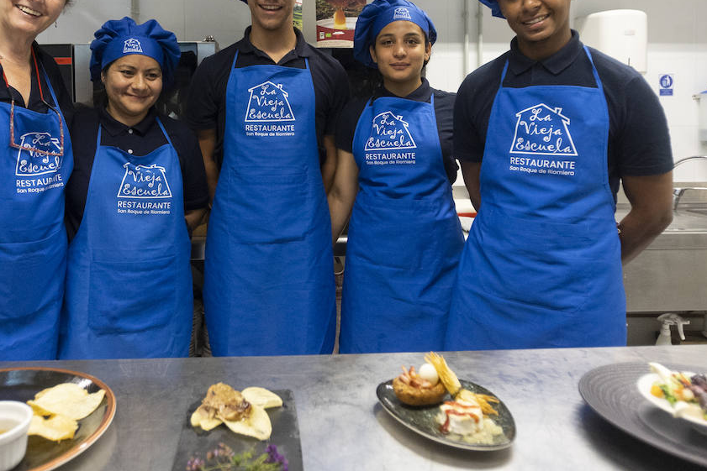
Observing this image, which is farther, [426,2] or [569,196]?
[426,2]

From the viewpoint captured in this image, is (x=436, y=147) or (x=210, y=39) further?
(x=210, y=39)

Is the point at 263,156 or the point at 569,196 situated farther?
the point at 263,156

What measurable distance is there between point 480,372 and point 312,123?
1.22 meters

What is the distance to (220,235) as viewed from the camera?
6.88 feet

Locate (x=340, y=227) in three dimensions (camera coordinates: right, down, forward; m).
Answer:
(-0.05, -0.03, 2.28)

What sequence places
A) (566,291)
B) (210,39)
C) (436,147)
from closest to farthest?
(566,291)
(436,147)
(210,39)

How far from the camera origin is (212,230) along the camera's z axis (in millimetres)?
2128

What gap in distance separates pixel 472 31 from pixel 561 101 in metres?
2.04

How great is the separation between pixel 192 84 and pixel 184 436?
1.57 m

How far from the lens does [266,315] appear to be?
208 cm

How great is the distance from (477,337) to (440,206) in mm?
550

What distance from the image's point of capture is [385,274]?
205 centimetres

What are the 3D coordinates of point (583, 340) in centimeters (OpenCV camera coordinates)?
(57, 26, 156)

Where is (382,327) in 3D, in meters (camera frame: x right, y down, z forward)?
(0.09, 0.31, 2.08)

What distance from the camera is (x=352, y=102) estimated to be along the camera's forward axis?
2.16m

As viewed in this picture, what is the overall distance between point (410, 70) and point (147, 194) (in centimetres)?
96

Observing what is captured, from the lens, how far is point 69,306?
5.67ft

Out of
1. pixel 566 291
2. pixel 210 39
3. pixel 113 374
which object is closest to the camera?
pixel 113 374

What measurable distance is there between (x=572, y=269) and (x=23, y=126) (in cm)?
145

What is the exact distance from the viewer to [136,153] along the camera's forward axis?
6.00 feet

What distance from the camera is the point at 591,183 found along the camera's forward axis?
5.17ft

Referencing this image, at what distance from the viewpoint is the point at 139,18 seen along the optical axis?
3219 mm
